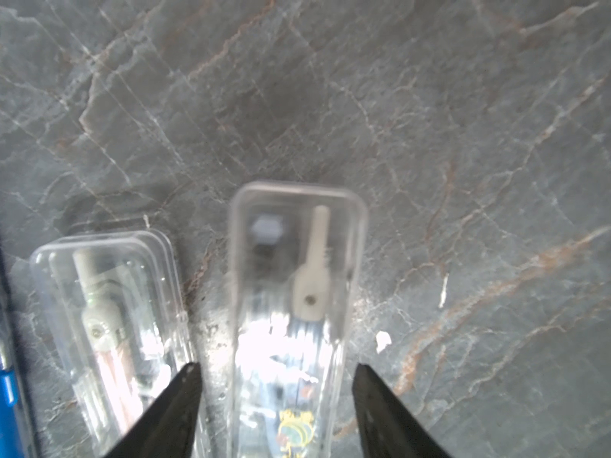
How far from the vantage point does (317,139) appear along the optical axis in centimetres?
9.5

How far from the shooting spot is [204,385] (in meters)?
0.117

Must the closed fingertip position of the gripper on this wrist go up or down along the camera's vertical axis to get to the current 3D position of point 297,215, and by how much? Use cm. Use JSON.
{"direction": "up", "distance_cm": 5.6}

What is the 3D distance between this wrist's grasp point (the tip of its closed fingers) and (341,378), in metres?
0.041

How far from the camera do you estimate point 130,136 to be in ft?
0.284

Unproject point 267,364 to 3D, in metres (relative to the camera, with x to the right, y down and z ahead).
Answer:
(-0.018, 0.058, 0.117)

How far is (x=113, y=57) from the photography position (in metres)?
0.080

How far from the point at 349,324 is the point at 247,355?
48mm

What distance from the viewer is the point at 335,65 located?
0.089 metres

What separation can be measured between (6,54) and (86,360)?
114 mm

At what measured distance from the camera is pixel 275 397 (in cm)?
12.2

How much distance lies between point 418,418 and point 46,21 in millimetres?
215

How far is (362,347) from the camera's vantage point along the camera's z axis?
4.75 inches

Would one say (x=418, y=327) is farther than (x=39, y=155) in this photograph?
Yes

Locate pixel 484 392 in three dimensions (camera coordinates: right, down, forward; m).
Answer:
(0.087, 0.075, 0.135)

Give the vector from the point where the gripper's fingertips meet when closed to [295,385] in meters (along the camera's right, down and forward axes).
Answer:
(0.003, 0.019, 0.027)

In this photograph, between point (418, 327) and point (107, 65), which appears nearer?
point (107, 65)

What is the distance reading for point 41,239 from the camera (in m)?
0.092

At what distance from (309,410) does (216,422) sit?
0.047m

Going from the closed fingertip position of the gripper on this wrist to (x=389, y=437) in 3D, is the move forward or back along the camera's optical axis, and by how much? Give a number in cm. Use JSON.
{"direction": "back", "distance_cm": 2.5}

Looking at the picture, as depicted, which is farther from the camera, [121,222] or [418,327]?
[418,327]

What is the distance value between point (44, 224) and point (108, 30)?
2.79 inches

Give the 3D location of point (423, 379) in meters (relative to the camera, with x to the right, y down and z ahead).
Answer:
(0.056, 0.068, 0.129)

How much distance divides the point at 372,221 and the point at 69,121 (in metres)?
0.116

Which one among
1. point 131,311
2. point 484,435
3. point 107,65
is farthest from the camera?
point 484,435

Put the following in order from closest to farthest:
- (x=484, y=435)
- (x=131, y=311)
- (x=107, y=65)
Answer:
1. (x=107, y=65)
2. (x=131, y=311)
3. (x=484, y=435)

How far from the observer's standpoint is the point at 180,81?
8.4 cm
